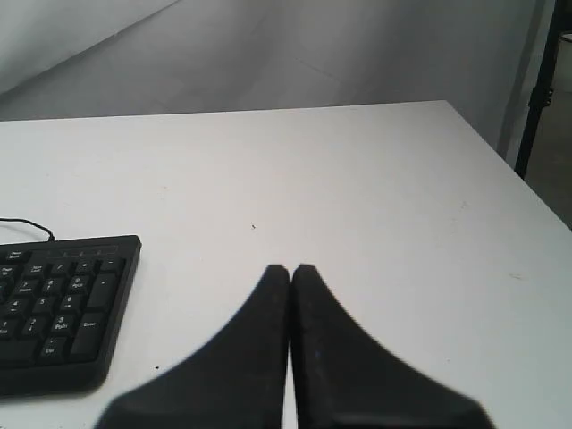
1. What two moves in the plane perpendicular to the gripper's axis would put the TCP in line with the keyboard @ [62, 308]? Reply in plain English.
To line the gripper up with the keyboard @ [62, 308] in its own frame, it should move 15.9 centimeters to the left and 11.2 centimeters down.
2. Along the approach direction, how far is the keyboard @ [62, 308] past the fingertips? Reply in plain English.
Measured along the approach axis, the fingertips are short of the keyboard @ [62, 308] by 17.1 centimeters.
